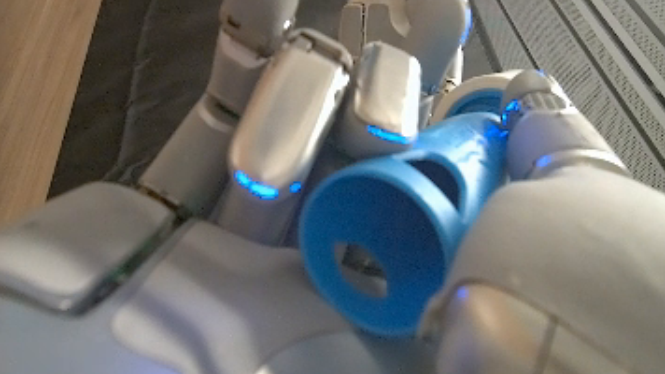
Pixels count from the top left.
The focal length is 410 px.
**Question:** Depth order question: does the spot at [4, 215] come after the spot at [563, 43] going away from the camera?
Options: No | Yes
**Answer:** No

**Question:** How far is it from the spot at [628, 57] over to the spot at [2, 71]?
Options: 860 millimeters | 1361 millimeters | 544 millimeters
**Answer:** 1361 millimeters

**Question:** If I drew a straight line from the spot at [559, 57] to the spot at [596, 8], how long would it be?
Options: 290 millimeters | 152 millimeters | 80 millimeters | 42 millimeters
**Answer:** 152 millimeters

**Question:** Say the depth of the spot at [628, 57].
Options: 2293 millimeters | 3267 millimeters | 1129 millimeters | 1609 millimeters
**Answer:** 1129 millimeters

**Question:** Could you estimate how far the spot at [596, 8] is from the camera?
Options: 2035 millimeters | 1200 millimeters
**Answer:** 1200 millimeters

